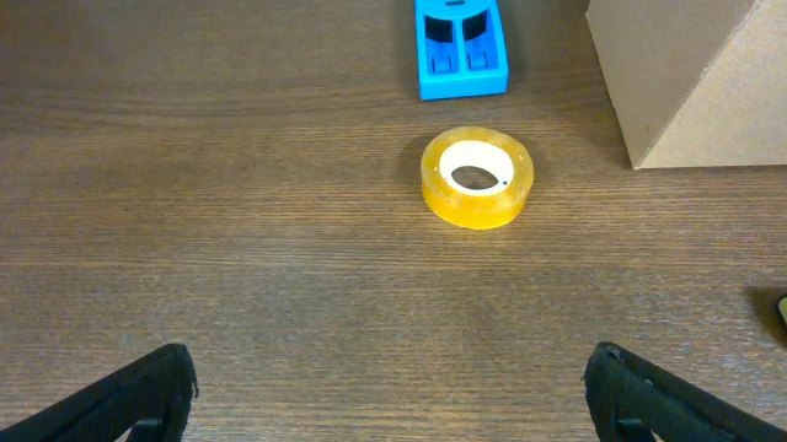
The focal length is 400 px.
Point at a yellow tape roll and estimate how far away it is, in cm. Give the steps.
Position in the image: (480, 147)
Edges: (422, 178), (533, 178)
Span in the image = 533 - 422 = 111 px
Physical span ≈ 5.5 cm
Distance = focal length × physical span / span in the image = 400 × 5.5 / 111 = 19.8 cm
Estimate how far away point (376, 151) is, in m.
0.238
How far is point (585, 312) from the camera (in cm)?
18.2
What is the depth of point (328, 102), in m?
0.262
